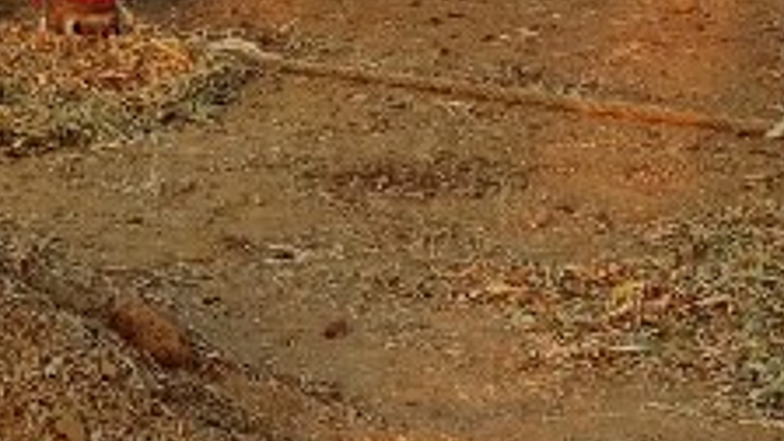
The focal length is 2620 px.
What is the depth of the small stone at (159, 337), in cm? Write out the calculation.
Edge pixels: (110, 301), (198, 372)
True size ≈ 20.2 cm
Size in the image = √((198 − 110)² + (372 − 301)²) = 113 px
Distance from the camera = focal length × true size ÷ size in the image = 2620 × 20.2 ÷ 113 = 468.4 cm
